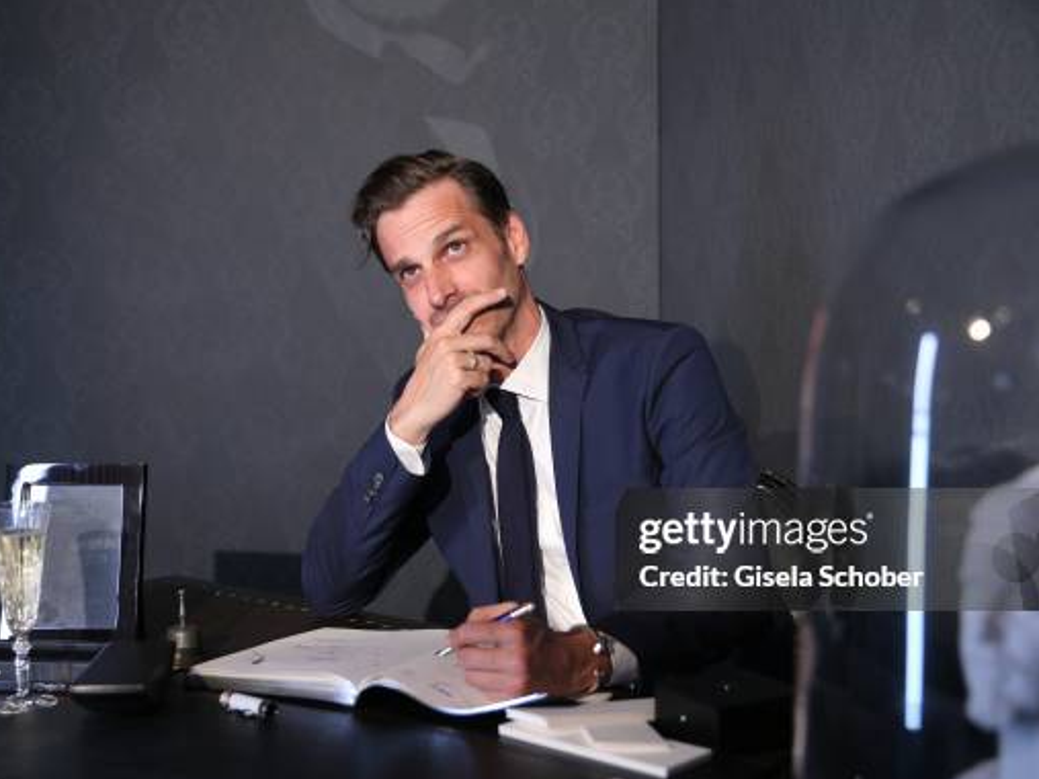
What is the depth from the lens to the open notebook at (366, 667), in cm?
110.1
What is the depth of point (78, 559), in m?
1.319
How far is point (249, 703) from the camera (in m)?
1.020
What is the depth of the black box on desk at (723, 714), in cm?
88.2
